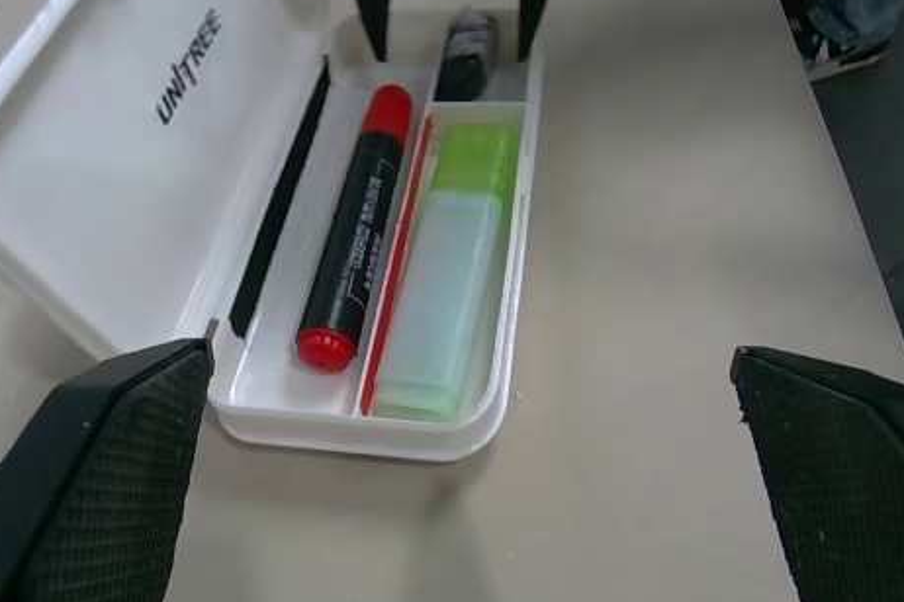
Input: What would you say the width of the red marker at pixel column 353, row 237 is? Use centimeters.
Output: 1.6 cm
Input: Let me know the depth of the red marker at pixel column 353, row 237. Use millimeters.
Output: 238 mm
